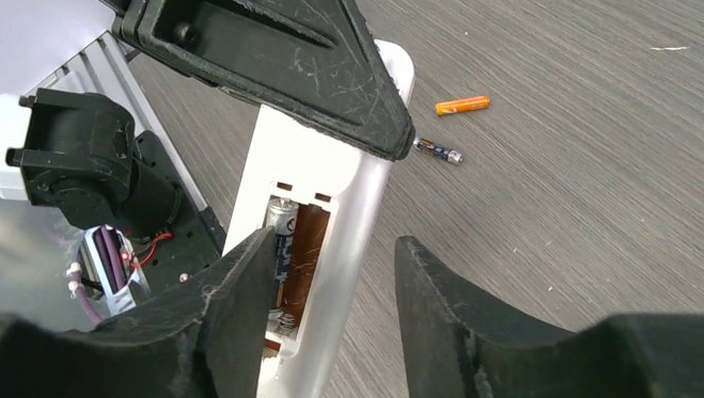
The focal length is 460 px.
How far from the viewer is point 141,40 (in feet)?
0.43

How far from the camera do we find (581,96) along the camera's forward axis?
36.5cm

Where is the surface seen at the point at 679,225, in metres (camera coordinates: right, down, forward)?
(0.217, 0.018, 0.309)

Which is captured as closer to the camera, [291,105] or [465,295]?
[465,295]

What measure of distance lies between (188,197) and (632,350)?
439 millimetres

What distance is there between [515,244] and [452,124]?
4.54 inches

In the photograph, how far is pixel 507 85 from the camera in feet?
1.27

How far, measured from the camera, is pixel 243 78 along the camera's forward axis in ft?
0.45

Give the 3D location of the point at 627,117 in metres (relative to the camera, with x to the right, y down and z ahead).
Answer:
(0.207, -0.061, 0.348)

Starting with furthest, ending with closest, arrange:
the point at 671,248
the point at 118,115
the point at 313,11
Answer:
the point at 118,115
the point at 671,248
the point at 313,11

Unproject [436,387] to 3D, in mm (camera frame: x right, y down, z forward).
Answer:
(16, 35, 87)

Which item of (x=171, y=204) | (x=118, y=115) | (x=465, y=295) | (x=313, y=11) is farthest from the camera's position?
(x=171, y=204)

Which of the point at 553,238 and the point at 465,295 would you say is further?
the point at 553,238

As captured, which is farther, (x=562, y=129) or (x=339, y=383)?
(x=562, y=129)

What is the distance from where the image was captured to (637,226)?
0.32 metres

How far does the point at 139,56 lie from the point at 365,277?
1.361ft

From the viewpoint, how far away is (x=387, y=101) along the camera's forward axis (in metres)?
0.14

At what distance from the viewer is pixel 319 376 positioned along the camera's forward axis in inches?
6.34

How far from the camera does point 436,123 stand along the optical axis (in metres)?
0.40

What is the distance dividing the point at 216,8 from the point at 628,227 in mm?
301

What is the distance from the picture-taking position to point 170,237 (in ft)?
1.38

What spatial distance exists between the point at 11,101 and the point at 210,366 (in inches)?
13.01

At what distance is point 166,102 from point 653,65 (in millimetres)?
467
